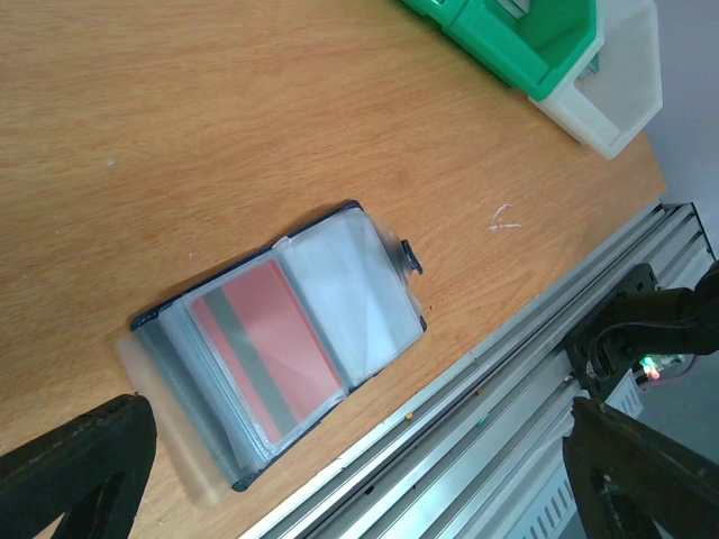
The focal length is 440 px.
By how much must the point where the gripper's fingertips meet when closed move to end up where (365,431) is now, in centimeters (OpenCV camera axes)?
(0.5, 7.0, 17.9)

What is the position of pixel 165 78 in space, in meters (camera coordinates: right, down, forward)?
(-0.107, -0.106, 0.245)

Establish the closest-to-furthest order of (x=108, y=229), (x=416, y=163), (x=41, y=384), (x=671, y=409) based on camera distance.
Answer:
(x=41, y=384)
(x=108, y=229)
(x=416, y=163)
(x=671, y=409)

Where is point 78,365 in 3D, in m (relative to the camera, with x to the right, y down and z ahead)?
(-0.126, 0.045, 0.198)

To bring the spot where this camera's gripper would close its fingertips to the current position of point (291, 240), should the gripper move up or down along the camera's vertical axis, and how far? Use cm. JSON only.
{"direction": "up", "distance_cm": 4.9}

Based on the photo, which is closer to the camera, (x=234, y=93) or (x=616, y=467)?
(x=616, y=467)

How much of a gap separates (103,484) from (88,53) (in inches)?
8.99

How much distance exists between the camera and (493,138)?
0.401 metres

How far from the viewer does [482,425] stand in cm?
33.1

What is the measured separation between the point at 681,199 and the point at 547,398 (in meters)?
0.458

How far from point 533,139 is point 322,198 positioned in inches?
10.35

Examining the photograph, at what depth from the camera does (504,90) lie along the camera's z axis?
0.426 metres

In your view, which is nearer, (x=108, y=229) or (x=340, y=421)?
(x=108, y=229)

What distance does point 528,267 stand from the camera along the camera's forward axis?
396mm

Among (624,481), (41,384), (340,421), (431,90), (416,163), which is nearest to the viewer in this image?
(624,481)

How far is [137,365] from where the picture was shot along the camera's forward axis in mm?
205

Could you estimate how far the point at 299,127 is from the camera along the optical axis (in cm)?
28.8

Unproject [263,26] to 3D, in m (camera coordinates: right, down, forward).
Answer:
(-0.061, -0.158, 0.287)

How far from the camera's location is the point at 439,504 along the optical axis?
293mm

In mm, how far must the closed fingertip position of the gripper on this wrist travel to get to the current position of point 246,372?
143

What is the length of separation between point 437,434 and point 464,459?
0.029m

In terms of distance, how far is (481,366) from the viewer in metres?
0.348

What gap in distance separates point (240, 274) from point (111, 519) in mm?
161

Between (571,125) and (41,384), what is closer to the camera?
(41,384)

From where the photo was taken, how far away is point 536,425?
35.8cm

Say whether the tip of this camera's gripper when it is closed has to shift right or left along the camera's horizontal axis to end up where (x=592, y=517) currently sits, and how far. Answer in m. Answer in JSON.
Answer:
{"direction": "right", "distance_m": 0.044}

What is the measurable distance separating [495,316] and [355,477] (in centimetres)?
17.2
